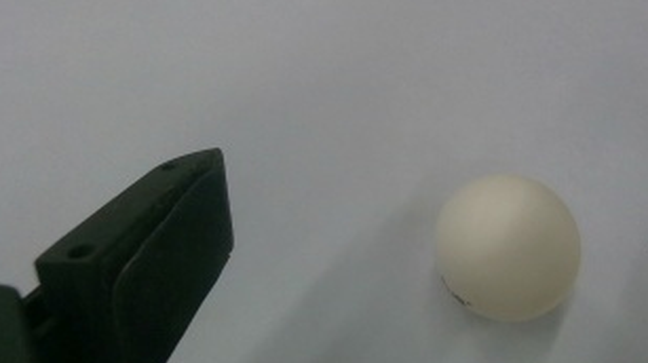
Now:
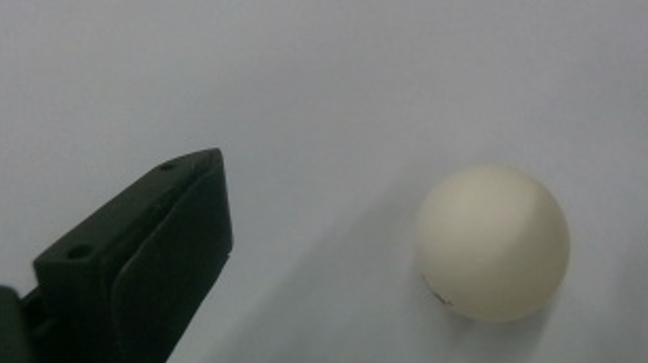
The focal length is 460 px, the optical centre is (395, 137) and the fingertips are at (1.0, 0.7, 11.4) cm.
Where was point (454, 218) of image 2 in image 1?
[470, 224]
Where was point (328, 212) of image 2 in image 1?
[350, 221]
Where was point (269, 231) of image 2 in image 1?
[293, 240]
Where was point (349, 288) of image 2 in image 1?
[372, 293]
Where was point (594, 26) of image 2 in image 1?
[602, 40]
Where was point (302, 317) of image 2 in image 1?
[328, 321]
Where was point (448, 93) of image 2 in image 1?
[461, 108]
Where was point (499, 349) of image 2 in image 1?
[515, 349]
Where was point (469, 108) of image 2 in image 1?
[482, 122]
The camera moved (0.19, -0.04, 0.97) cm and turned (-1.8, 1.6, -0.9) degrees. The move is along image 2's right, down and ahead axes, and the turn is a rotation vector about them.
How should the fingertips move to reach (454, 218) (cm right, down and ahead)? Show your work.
In image 1: (470, 224)
Lens distortion: small
With the camera's turn undone = (470, 224) rotated by (1.8, -1.6, 0.9) degrees = (455, 210)
Shift in y = 210 - 218 = -8 px, too small to triangulate
Depth by eye: about 10.8 cm
Right of the camera = (x - centre x) * depth / focal length = (454 - 395) * 10.8 / 460 = 1.4 cm
Down from the camera = (y - centre y) * depth / focal length = (218 - 137) * 10.8 / 460 = 1.9 cm
From the fingertips = (right, down, depth) - fingertips = (1.4, 1.9, 10.8) - (1.0, 0.7, 11.4) = (0.4, 1.2, -0.6) cm
Between the fingers? yes
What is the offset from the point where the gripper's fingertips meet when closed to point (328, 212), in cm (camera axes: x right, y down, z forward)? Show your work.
In image 1: (350, 221)
Lens distortion: small
With the camera's turn undone = (350, 221) rotated by (1.8, -1.6, 0.9) degrees = (336, 206)
Shift in x = 336 - 328 = 8 px, too small to triangulate
Depth by eye: about 14.4 cm
Right of the camera = (x - centre x) * depth / focal length = (328 - 395) * 14.4 / 460 = -2.1 cm
Down from the camera = (y - centre y) * depth / focal length = (212 - 137) * 14.4 / 460 = 2.3 cm
From the fingertips = (right, down, depth) - fingertips = (-2.1, 2.3, 14.4) - (1.0, 0.7, 11.4) = (-3.1, 1.6, 3.0) cm
Between the fingers? no
